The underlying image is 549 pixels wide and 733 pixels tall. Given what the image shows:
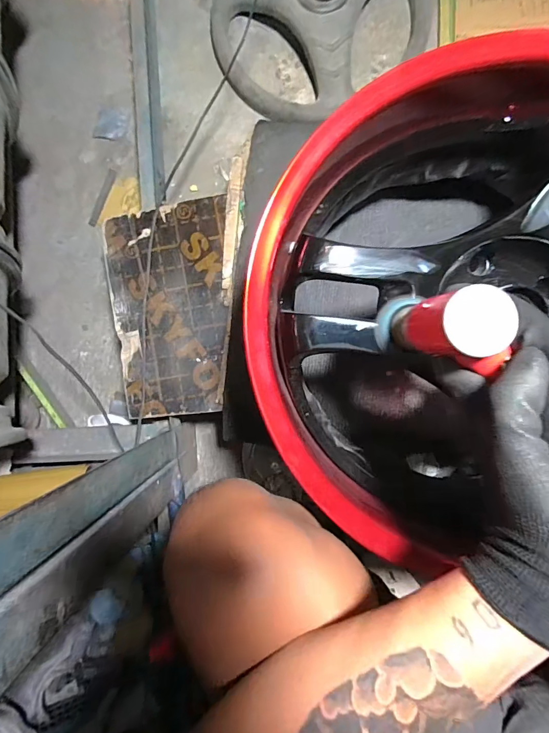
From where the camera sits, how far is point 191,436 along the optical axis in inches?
28.70

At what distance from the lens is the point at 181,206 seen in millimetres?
566

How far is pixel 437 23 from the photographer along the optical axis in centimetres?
72.8

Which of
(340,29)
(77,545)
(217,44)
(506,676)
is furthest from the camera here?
(217,44)

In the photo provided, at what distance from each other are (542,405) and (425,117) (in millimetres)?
307

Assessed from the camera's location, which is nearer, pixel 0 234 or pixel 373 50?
pixel 0 234

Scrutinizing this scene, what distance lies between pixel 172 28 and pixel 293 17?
0.279m

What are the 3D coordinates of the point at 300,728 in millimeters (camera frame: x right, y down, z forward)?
(13, 185, 209)

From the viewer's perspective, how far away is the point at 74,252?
758 millimetres

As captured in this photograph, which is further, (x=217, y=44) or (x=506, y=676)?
(x=217, y=44)

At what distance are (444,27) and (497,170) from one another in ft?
1.668

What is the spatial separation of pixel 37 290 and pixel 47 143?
0.981 feet

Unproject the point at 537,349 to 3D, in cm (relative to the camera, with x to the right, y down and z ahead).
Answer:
(14.4, -1.0, 21.9)

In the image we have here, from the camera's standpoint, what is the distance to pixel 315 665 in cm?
22.9

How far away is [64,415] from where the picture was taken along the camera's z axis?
0.747m

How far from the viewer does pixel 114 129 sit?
0.735 meters

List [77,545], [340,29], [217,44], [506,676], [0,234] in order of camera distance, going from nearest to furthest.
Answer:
[506,676] → [77,545] → [0,234] → [340,29] → [217,44]

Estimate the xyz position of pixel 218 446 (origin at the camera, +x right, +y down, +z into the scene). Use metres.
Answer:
(-0.105, 0.147, 0.729)

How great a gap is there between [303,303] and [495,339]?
0.334 metres

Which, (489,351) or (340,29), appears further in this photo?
(340,29)

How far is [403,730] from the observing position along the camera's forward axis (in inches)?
8.02

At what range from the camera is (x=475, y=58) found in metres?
0.320

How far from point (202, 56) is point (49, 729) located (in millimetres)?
1153
